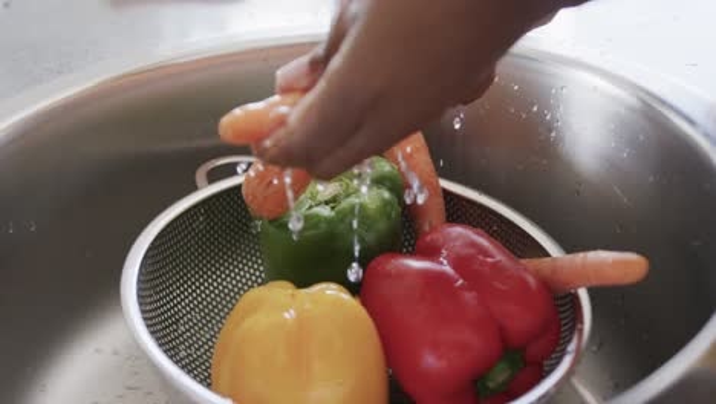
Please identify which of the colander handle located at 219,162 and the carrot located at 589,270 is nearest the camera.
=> the carrot
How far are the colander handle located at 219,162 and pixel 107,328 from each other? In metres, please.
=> 0.126 metres
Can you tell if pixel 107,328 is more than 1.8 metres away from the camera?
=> no
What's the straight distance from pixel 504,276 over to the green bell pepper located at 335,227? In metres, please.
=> 0.103 metres
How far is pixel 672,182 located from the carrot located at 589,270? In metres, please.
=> 0.100 metres
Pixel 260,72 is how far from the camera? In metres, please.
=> 0.861 metres
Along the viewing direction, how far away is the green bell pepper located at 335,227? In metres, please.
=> 0.757 metres
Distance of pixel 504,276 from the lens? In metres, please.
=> 0.720 metres
